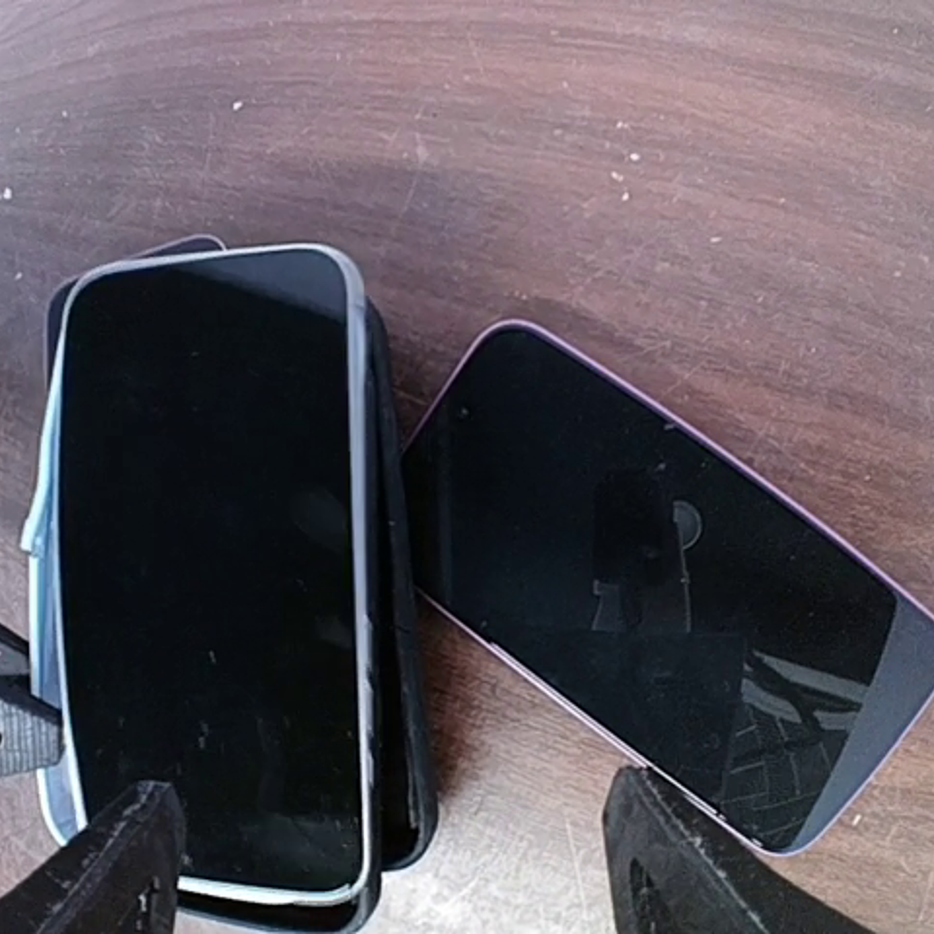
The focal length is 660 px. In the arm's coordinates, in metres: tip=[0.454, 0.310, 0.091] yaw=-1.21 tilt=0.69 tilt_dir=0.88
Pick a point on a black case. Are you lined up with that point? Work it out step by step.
Black case: at (403, 792)
Spot straight below the gripper: (501, 718)
Error right in the image ≈ -0.017 m
Error up in the image ≈ -0.013 m
Image right, in the arm's axes = (cos(yaw), sin(yaw)) = (cos(-1.21), sin(-1.21)) = (0.353, -0.936)
Image up, in the arm's axes = (-sin(yaw), cos(yaw)) = (0.936, 0.353)
Move = error right * image right + error up * image up = -0.017 * (0.353, -0.936) + (-0.013) * (0.936, 0.353) = (-0.018, 0.011) m
Target = tip + move = (0.454, 0.310) + (-0.018, 0.011) = (0.436, 0.321) m
Length of the move = sqrt((-0.018)^2 + 0.011^2) = 0.021 m
Lined up (within 0.02 m)? 0.021 >= 0.02, so no
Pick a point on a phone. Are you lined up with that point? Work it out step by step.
Phone: at (598, 543)
Spot straight below the gripper: (501, 718)
Error right in the image ≈ 0.026 m
Error up in the image ≈ 0.045 m
Image right, in the arm's axes = (cos(yaw), sin(yaw)) = (cos(-1.21), sin(-1.21)) = (0.353, -0.936)
Image up, in the arm's axes = (-sin(yaw), cos(yaw)) = (0.936, 0.353)
Move = error right * image right + error up * image up = 0.026 * (0.353, -0.936) + 0.045 * (0.936, 0.353) = (0.051, -0.008) m
Target = tip + move = (0.454, 0.310) + (0.051, -0.008) = (0.505, 0.302) m
Length of the move = sqrt(0.051^2 + (-0.008)^2) = 0.052 m
Lined up (within 0.02 m)? 0.052 >= 0.02, so no
